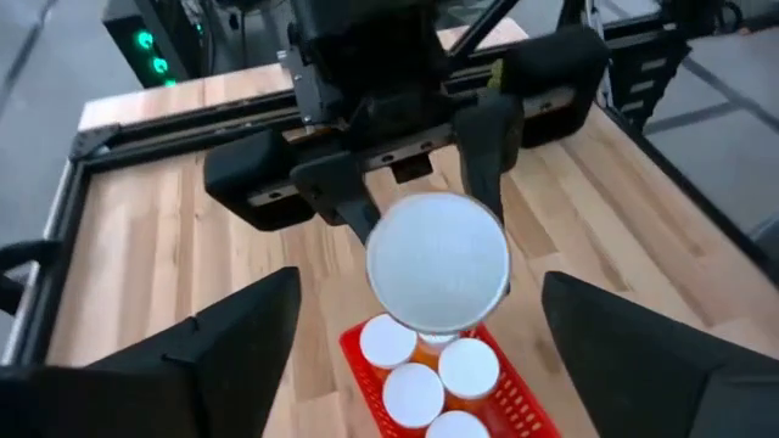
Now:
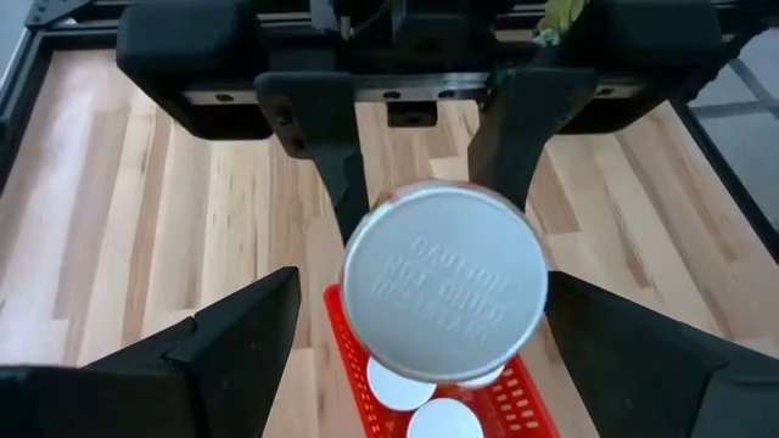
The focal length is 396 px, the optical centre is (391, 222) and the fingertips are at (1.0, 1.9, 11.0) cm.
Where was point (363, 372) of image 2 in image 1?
[380, 398]
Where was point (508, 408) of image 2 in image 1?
[512, 412]
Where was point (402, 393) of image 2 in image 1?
[416, 407]
